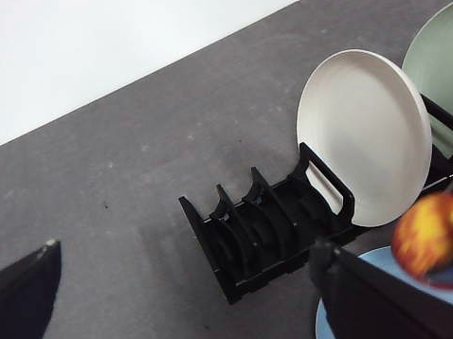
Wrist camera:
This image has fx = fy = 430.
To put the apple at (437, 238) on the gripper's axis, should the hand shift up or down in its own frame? Down.
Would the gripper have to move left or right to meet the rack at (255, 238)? Right.
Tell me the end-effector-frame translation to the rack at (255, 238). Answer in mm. Right 85 mm, down 199 mm and forward 355 mm.
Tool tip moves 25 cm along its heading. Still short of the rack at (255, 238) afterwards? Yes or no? Yes.
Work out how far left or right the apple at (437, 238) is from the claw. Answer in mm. Right 154 mm.
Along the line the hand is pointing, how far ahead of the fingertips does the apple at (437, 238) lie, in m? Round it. Around 0.12 m.
